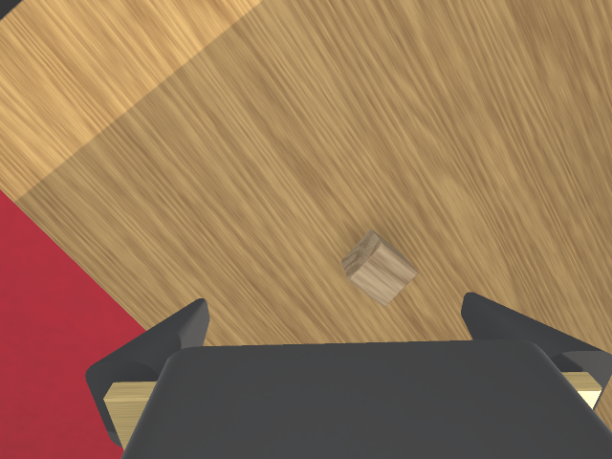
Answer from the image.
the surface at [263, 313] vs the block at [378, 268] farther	The surface at [263, 313]
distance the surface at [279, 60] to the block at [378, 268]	0.200 meters
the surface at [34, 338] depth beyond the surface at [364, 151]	0.988 meters
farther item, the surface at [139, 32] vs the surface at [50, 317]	The surface at [50, 317]
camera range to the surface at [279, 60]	0.293 meters
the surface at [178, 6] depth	0.276 meters
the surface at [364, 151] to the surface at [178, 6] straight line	0.196 meters
